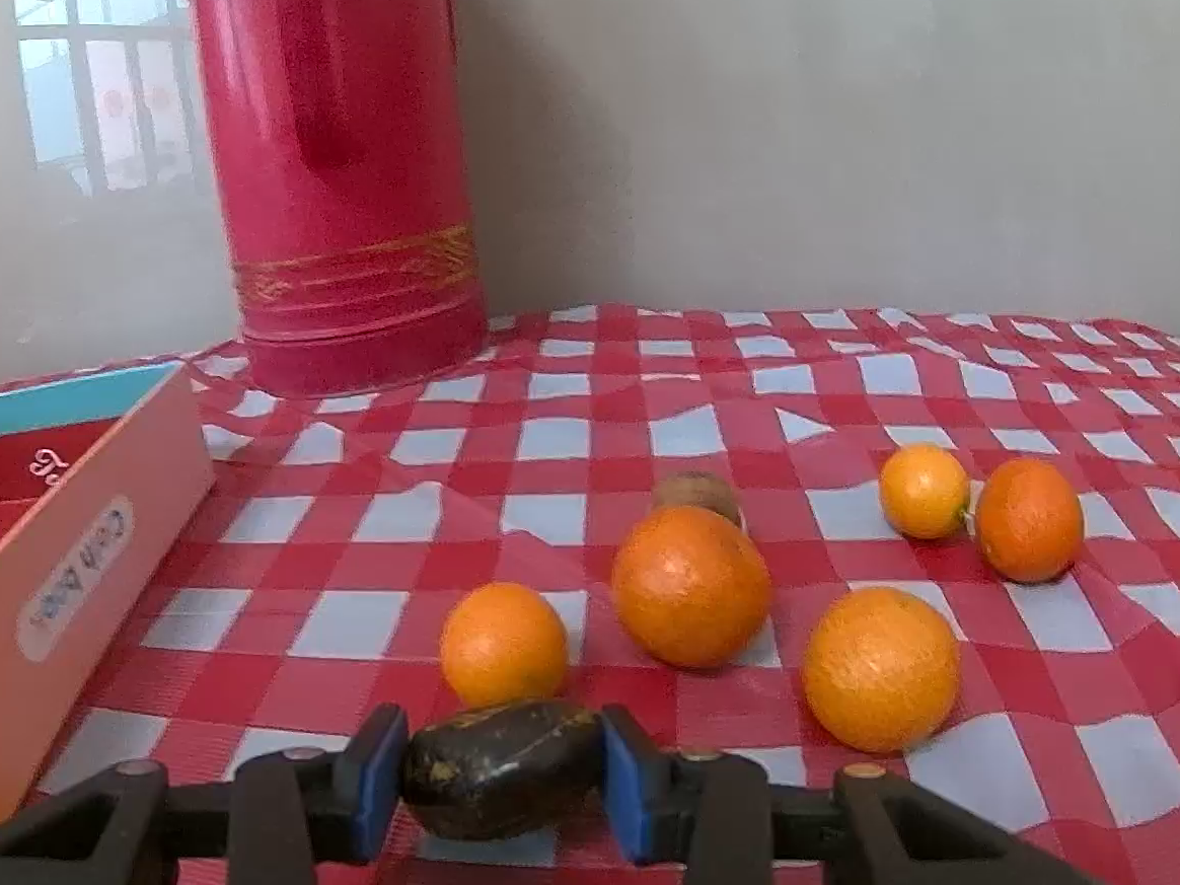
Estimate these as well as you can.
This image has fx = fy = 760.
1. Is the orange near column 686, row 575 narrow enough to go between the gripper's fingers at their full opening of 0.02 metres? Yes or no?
No.
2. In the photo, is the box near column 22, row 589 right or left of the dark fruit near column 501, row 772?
Left.
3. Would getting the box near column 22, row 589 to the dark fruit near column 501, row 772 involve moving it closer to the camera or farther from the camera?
Closer.
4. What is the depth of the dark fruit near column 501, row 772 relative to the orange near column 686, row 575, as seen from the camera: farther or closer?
Closer.
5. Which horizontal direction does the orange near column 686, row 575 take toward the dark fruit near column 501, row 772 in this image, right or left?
Left.
